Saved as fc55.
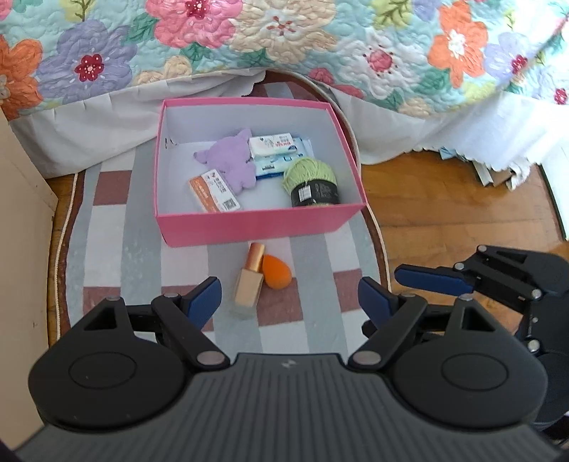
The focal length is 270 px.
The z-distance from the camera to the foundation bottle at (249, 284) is 34.4 centimetres.
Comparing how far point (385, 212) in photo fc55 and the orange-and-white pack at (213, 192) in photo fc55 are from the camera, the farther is point (385, 212) in photo fc55.
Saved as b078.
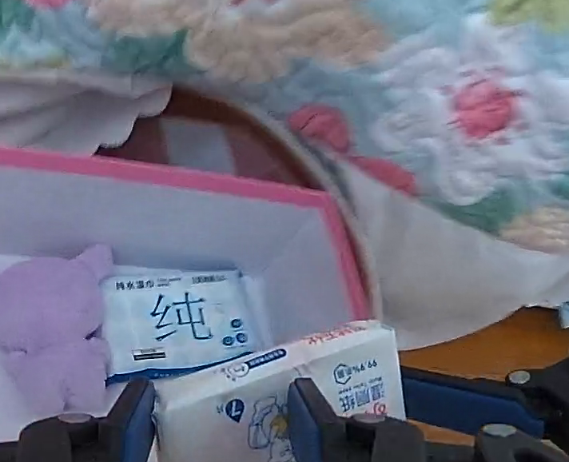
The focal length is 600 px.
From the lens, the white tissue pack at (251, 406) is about 14.1 centimetres away.
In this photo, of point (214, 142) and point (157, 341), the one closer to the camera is point (157, 341).
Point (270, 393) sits 14.4 centimetres from the camera.
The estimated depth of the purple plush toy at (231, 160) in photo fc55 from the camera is 41.8 centimetres.
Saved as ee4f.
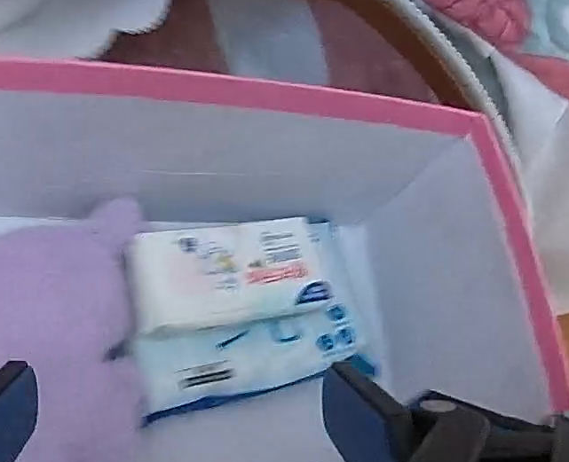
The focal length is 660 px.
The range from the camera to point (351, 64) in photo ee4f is 30.0 centimetres.
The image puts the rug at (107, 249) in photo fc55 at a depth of 33.2 centimetres.
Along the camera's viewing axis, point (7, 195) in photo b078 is 32.7 centimetres out.
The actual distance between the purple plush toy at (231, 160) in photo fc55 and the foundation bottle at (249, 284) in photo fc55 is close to 20.1 centimetres.
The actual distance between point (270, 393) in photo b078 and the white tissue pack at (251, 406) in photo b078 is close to 0.6 centimetres.
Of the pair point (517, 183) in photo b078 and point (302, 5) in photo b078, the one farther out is point (517, 183) in photo b078.
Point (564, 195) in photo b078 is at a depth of 36.9 centimetres.
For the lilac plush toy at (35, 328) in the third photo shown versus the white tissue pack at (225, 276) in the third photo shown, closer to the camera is the lilac plush toy.
